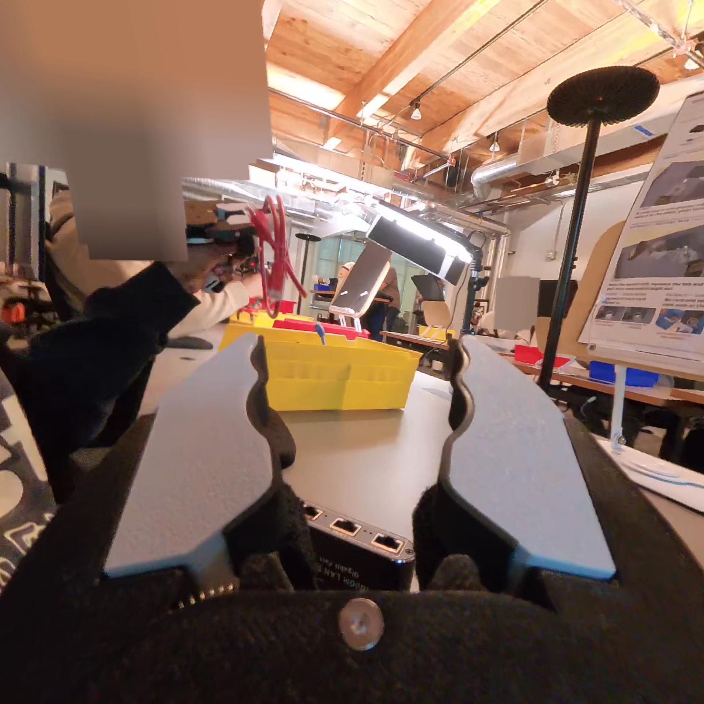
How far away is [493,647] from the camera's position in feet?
0.15

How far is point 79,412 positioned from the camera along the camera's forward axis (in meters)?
0.40

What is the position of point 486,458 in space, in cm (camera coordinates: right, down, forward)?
(2.8, 2.2, 7.8)

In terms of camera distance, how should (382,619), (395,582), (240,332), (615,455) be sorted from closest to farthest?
(382,619)
(395,582)
(615,455)
(240,332)

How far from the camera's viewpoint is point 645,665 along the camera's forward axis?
4.8 cm

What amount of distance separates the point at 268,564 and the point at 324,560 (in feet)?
0.49

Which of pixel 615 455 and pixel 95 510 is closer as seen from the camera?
pixel 95 510

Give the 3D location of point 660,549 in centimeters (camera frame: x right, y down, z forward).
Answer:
(5.1, 3.3, 6.1)

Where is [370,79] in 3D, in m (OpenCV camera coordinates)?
(0.202, -2.902, 4.175)

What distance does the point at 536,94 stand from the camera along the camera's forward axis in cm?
367.8

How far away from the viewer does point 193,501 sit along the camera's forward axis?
0.07 metres

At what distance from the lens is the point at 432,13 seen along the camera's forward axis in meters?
3.15

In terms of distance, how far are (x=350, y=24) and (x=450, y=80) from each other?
1.20 meters

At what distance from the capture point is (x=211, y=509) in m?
0.07

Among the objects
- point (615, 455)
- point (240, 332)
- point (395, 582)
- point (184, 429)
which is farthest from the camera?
point (240, 332)

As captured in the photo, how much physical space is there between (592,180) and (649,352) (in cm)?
540.0

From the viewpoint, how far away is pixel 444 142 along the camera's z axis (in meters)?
4.94

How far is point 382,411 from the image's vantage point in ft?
2.11

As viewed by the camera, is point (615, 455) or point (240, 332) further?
point (240, 332)

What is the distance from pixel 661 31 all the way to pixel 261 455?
12.194 ft

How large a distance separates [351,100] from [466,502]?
5.43m

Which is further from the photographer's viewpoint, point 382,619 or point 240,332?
point 240,332

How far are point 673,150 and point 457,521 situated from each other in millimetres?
798
